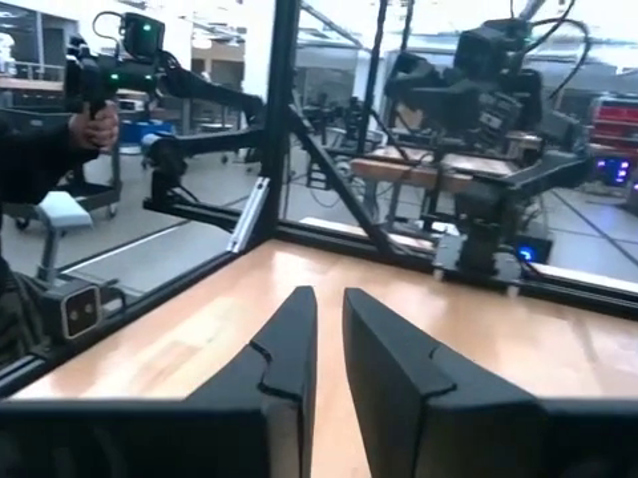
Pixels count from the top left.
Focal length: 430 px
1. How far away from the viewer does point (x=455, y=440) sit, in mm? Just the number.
47
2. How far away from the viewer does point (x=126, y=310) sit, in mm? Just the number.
479
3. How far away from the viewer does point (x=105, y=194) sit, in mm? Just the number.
3680
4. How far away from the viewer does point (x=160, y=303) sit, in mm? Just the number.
518
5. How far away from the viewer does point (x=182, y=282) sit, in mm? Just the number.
568
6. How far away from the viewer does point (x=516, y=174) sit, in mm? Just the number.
670
